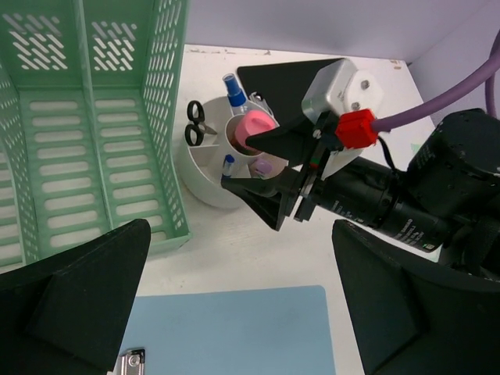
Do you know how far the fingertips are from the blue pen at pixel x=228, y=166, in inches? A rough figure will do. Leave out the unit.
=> 10
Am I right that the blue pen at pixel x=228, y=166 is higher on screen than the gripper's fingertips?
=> yes
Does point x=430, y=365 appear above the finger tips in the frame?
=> no
